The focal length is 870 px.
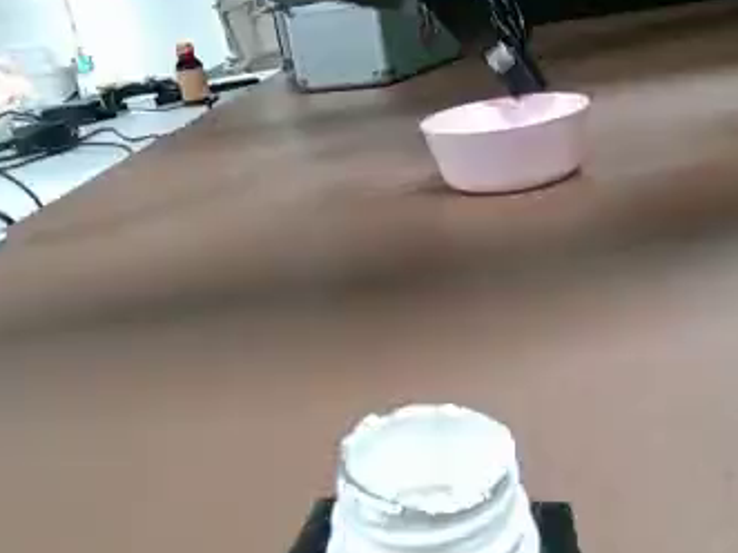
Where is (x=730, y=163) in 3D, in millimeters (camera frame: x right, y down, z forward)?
(235, -74, 538)

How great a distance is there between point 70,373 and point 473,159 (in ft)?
0.918

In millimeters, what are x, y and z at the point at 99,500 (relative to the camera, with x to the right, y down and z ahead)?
(-92, 77, 314)

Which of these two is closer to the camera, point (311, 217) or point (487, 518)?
point (487, 518)

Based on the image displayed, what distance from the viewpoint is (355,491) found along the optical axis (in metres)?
0.125

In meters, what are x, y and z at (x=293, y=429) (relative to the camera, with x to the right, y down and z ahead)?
(-0.028, 0.057, 0.333)

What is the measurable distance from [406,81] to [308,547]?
112.1 cm

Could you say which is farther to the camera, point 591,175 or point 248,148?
point 248,148

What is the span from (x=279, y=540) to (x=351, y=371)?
0.362ft

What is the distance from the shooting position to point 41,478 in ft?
1.114

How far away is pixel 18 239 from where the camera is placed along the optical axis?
0.724 meters

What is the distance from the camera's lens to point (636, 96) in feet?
2.641

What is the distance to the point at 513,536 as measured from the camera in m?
0.124

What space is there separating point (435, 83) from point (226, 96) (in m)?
0.451

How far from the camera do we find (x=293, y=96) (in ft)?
4.179

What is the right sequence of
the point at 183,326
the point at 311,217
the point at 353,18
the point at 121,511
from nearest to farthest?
the point at 121,511 < the point at 183,326 < the point at 311,217 < the point at 353,18

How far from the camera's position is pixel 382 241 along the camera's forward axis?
1.741ft

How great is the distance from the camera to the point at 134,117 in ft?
4.672

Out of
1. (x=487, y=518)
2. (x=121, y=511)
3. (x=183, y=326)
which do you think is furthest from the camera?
(x=183, y=326)

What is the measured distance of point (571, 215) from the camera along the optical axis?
504 millimetres

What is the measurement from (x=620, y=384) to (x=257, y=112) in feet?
3.080

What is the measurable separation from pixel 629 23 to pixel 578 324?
120.6 cm
